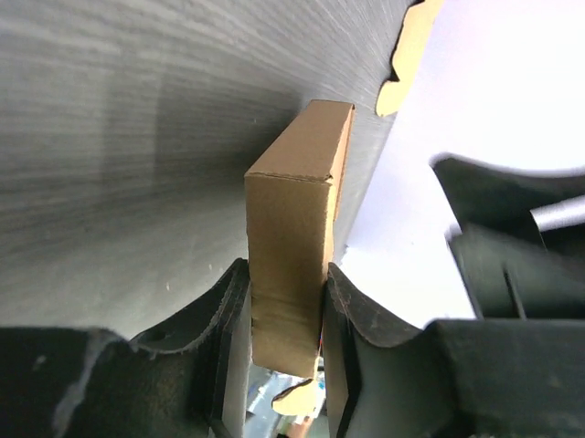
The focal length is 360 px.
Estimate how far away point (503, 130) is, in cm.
67.4
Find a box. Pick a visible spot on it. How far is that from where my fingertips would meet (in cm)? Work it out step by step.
Where the fingertips would meet: at (285, 265), depth ≈ 14.9 cm
Box: at (293, 182), depth ≈ 10.5 cm
Forward = object depth - fingertip depth = 10.5 - 14.9 = -4.4 cm
Right of the fingertips ≈ 0.3 cm
Down from the fingertips ≈ -2.9 cm
Distance = √(forward² + right² + down²) = √((-4.4)² + 0.3² + (-2.9)²) = 5.3 cm
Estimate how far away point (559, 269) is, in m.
0.201
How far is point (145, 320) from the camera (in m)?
0.150
